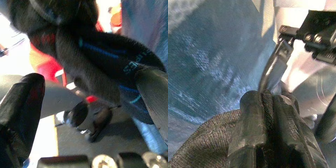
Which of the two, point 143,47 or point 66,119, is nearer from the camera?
point 143,47

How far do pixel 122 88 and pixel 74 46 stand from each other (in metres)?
0.046

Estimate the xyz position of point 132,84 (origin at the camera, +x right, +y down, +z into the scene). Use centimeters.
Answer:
(3.5, 0.1, 10.0)

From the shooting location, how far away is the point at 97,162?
5.9 cm

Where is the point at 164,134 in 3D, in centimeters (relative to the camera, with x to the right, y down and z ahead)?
(4.2, 2.6, 7.3)

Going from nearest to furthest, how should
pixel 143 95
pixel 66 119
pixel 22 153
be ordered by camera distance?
pixel 22 153 < pixel 143 95 < pixel 66 119

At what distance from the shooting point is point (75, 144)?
2.397ft

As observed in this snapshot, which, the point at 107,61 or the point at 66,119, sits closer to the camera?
the point at 107,61

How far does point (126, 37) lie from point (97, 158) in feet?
0.253

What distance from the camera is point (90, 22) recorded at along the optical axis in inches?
3.53

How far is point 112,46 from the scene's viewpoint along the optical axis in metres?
0.094

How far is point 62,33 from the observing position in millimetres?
81

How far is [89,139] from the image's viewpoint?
0.692m

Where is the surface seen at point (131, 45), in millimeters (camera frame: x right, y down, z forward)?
(33, -27, 98)

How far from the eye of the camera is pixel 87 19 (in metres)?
0.088

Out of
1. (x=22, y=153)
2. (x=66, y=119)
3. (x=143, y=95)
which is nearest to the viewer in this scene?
(x=22, y=153)

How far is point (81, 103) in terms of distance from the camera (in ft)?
1.324

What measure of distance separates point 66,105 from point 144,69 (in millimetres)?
279

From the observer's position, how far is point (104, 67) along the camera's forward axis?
0.093 m

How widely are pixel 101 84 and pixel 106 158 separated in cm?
4.3

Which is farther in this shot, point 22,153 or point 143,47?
point 143,47

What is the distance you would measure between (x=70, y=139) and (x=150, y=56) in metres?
0.748
